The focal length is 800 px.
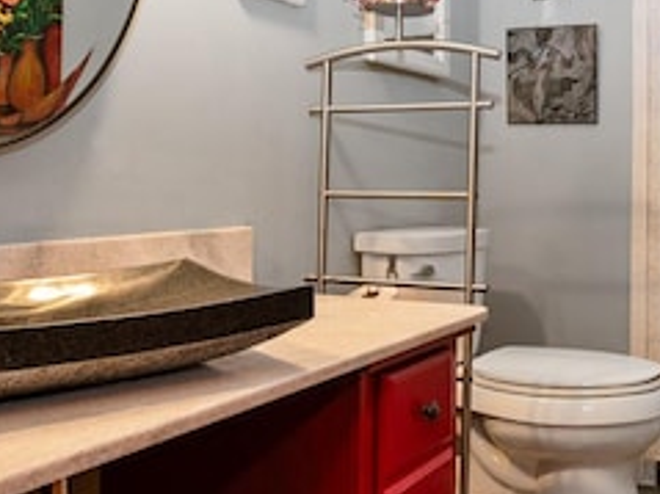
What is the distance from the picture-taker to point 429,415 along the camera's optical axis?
4.53 ft

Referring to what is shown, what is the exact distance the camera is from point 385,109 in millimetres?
1805

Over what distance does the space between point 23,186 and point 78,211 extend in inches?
4.0

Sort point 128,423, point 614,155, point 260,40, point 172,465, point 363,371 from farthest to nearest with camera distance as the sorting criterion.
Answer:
1. point 614,155
2. point 260,40
3. point 172,465
4. point 363,371
5. point 128,423

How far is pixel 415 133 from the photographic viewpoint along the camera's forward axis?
2342 millimetres

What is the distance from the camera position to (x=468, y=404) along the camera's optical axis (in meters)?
1.65

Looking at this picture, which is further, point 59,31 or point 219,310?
point 59,31

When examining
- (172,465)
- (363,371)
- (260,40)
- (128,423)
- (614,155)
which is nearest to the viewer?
(128,423)

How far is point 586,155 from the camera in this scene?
2415 mm

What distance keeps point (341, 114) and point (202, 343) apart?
1.11 metres

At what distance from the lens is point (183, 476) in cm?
144

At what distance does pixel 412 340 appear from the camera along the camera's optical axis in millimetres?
1288

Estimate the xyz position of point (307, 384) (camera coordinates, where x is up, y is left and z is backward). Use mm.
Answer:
(-169, 17, -1084)

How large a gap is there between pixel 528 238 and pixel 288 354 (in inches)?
60.1

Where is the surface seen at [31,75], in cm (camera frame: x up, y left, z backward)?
(28, 45, -137)

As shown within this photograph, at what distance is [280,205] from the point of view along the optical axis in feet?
6.17

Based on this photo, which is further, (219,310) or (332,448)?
(332,448)

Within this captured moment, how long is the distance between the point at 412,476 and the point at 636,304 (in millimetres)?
1281

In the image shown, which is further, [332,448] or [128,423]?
[332,448]

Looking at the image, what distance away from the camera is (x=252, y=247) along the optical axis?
5.79 feet

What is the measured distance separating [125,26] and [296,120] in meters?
0.52

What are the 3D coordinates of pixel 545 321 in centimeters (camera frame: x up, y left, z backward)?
(-24, -69, -254)

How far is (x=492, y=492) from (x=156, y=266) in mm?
1189
